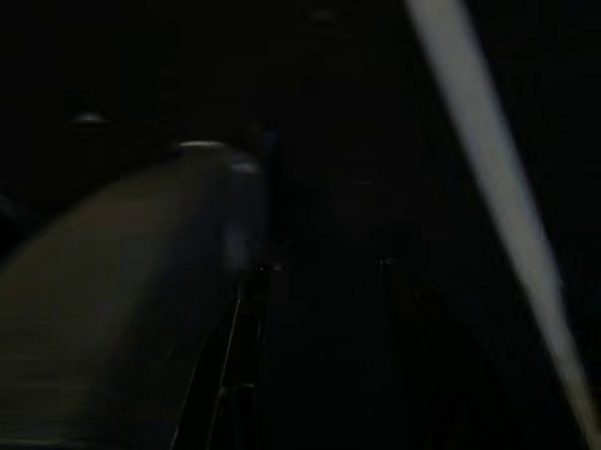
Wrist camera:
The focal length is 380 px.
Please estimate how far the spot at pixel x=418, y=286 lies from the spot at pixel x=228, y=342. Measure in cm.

4.8 cm

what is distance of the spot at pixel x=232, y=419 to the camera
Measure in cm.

6.6 cm

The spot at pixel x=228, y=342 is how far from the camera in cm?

7.3 cm

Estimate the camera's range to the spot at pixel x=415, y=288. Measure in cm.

9.2 cm

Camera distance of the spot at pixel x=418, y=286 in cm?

9.3 cm

